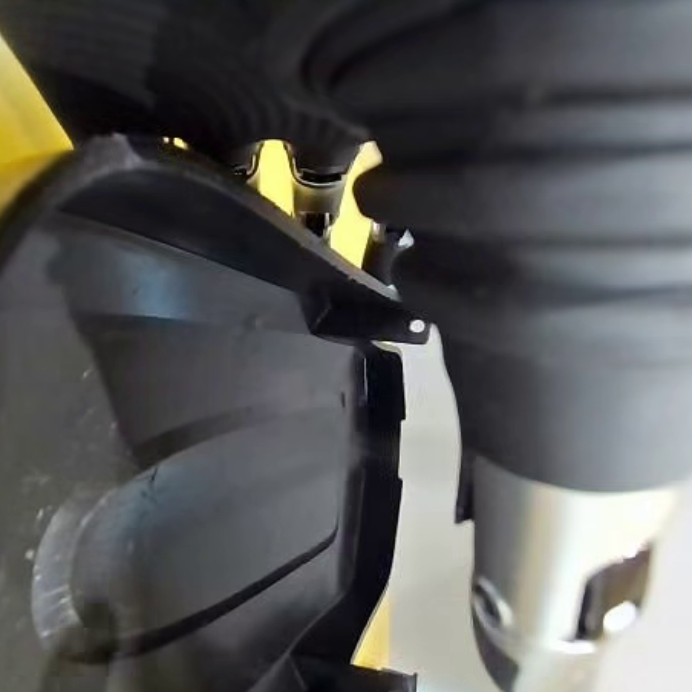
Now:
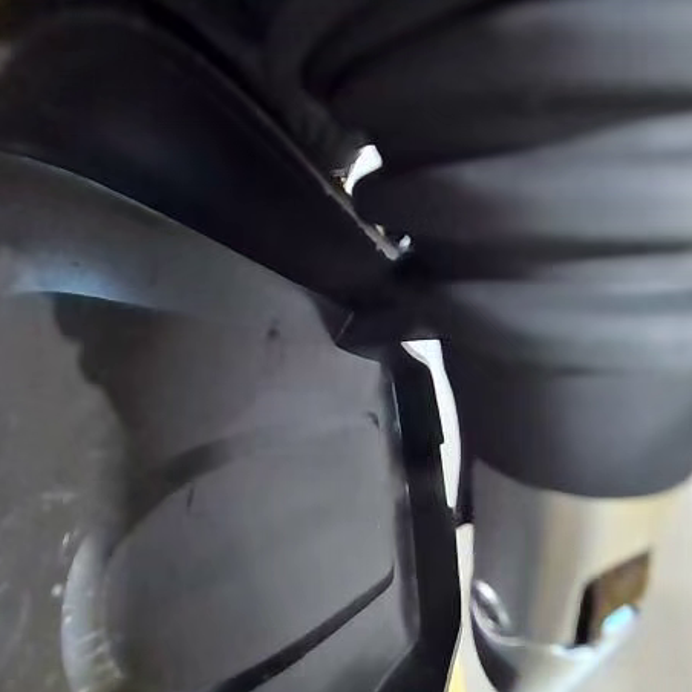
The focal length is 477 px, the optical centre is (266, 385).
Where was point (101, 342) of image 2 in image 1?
moved
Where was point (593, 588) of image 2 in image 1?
on the gripper
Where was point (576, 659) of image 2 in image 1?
on the gripper
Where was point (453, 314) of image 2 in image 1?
on the gripper
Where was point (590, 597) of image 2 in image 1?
on the gripper
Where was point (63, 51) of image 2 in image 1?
on the gripper
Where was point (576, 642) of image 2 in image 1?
on the gripper
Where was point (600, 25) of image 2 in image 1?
on the gripper
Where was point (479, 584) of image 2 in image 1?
on the gripper
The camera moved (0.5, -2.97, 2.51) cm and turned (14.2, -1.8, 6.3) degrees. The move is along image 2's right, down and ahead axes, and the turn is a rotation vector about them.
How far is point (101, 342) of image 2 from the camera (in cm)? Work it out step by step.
Same point in image 1: it moved, so can't triangulate
Depth by eye ≈ 10.2 cm
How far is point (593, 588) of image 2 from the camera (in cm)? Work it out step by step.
Same point in image 1: it moves with the camera, so can't triangulate
Depth by eye ≈ 7.5 cm
